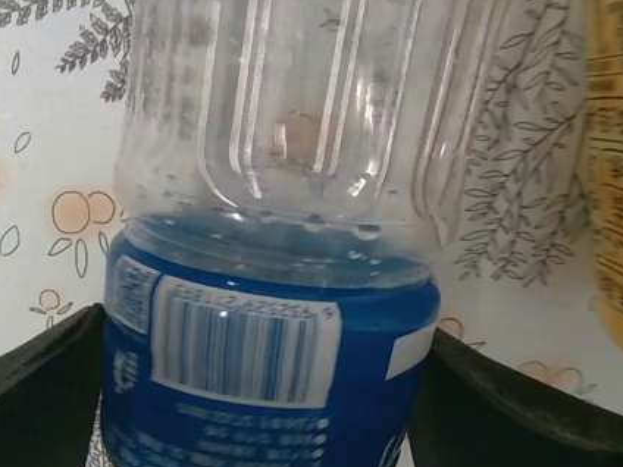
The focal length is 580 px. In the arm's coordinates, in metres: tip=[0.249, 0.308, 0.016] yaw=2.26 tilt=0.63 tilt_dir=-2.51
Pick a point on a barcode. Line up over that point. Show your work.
Barcode: pixel (250, 348)
Spot straight below the gripper: (248, 324)
Offset right in the image ~ -0.001 m
Offset up in the image ~ 0.015 m, ignoring height (the point only appears below the landing spot because of the viewpoint)
Image right, in the arm's axes = (cos(yaw), sin(yaw)) = (cos(2.26), sin(2.26)) = (-0.636, 0.772)
Image up, in the arm's axes = (-sin(yaw), cos(yaw)) = (-0.772, -0.636)
Move = offset right * image right + offset up * image up = -0.001 * (-0.636, 0.772) + 0.015 * (-0.772, -0.636) = (-0.011, -0.010) m
New position = tip + move = (0.249, 0.308) + (-0.011, -0.010) = (0.238, 0.298) m
Length of the move = sqrt((-0.011)**2 + (-0.010)**2) = 0.015 m
Lined up before the move (within 0.02 m)? 0.015 < 0.02, so yes
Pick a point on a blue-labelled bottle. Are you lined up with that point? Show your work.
Blue-labelled bottle: pixel (313, 40)
Spot straight below the gripper: (248, 324)
Offset right in the image ~ 0.015 m
Offset up in the image ~ 0.069 m
Image right, in the arm's axes = (cos(yaw), sin(yaw)) = (cos(2.26), sin(2.26)) = (-0.636, 0.772)
Image up, in the arm's axes = (-sin(yaw), cos(yaw)) = (-0.772, -0.636)
Move = offset right * image right + offset up * image up = 0.015 * (-0.636, 0.772) + 0.069 * (-0.772, -0.636) = (-0.063, -0.032) m
New position = tip + move = (0.249, 0.308) + (-0.063, -0.032) = (0.186, 0.276) m
Length of the move = sqrt((-0.063)**2 + (-0.032)**2) = 0.071 m
Lined up (within 0.02 m)? 0.071 >= 0.02, so no
